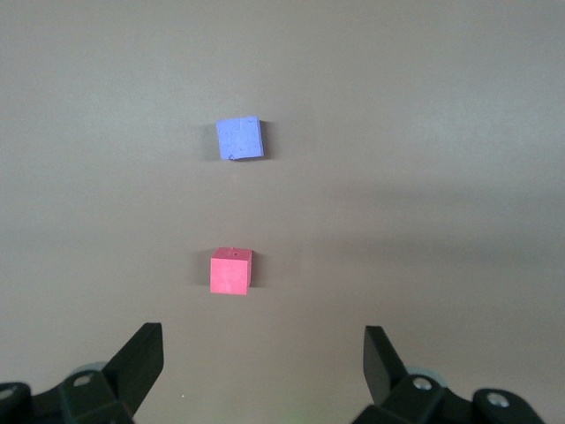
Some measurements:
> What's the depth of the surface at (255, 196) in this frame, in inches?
23.0 in
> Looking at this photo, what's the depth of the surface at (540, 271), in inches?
23.8 in
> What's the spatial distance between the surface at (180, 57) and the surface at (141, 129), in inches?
5.2 in
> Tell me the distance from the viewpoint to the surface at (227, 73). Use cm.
54.7 cm
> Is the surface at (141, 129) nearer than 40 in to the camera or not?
yes
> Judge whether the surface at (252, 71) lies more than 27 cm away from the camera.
yes
